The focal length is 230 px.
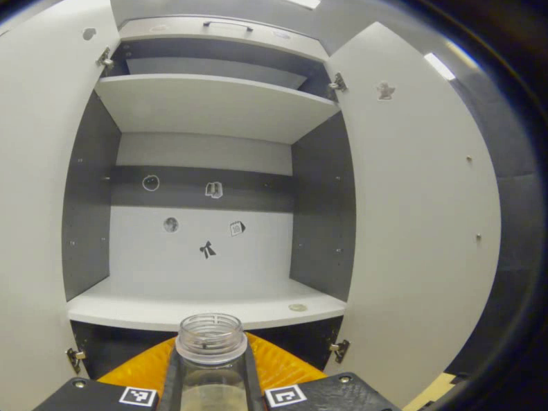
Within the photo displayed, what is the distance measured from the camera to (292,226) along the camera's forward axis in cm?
66.8

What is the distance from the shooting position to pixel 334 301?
40.5cm

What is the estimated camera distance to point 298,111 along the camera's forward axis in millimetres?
500

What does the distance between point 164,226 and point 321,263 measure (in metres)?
0.407

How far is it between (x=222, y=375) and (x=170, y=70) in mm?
691

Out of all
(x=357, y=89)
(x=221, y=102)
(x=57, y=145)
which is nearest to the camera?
(x=57, y=145)

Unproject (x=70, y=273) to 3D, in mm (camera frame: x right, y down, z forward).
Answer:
(-323, 124, 229)

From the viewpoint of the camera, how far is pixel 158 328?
0.748 ft

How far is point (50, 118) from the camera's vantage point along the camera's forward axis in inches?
5.79

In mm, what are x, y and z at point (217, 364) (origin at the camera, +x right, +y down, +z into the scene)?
(-20, 83, 75)

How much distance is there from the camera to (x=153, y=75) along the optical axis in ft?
1.023

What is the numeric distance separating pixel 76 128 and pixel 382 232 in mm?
523

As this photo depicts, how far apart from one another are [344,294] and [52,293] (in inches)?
19.71

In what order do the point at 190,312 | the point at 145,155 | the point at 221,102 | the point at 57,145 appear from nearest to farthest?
1. the point at 57,145
2. the point at 190,312
3. the point at 221,102
4. the point at 145,155

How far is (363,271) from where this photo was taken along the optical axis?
36.3 centimetres

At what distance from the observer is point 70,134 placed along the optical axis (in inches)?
8.10

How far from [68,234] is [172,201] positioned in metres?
0.302

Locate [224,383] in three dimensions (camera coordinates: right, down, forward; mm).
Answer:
(-14, 91, 68)

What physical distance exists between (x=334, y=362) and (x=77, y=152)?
0.674m

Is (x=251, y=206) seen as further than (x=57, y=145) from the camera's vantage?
Yes

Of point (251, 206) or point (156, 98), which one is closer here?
point (156, 98)

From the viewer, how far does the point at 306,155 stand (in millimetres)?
619
